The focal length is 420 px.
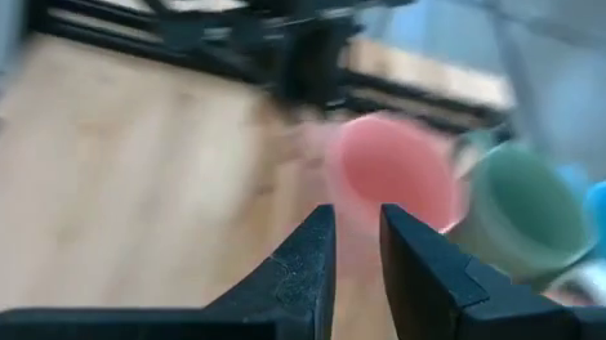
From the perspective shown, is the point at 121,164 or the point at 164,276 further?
the point at 121,164

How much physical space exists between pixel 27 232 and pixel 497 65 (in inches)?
100.61

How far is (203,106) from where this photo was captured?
57.6cm

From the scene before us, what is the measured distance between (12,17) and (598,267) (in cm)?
64.3

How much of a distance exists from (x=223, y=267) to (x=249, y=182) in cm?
11.3

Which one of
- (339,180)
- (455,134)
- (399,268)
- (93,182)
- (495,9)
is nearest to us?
(399,268)

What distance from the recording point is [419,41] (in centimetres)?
233.8

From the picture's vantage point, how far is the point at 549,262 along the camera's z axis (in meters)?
0.246

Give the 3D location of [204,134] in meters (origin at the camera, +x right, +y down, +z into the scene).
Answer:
(-0.128, -0.047, 0.552)

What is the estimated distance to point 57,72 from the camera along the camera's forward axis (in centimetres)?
54.3

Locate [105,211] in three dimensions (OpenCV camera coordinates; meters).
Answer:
(-0.213, 0.045, 0.466)

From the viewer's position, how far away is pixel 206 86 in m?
0.595

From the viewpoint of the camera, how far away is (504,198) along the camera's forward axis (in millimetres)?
312

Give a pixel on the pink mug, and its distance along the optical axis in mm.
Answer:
[390,171], 282 mm

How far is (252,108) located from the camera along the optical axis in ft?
1.954

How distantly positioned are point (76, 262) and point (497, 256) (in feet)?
1.279

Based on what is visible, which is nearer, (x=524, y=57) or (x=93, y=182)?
(x=93, y=182)

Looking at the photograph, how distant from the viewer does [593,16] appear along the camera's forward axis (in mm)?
3177
